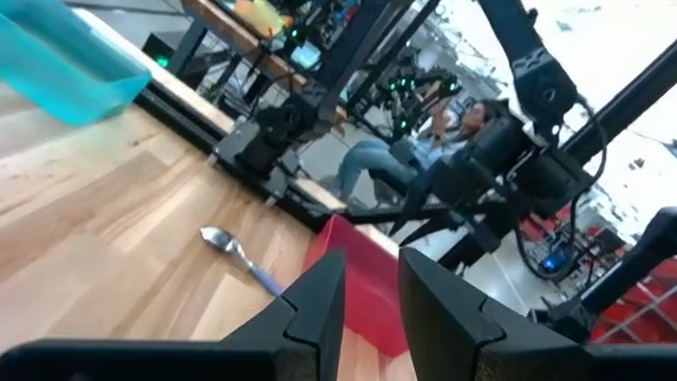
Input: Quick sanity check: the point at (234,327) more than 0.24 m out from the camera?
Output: Yes.
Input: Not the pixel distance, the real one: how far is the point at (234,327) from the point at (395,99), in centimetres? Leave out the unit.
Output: 165.2
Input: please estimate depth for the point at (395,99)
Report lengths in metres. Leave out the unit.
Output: 1.872
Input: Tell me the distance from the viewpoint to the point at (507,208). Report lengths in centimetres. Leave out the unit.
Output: 59.3
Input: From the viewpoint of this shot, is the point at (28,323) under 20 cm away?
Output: No.
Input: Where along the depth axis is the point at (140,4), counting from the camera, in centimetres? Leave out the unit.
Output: 370.7
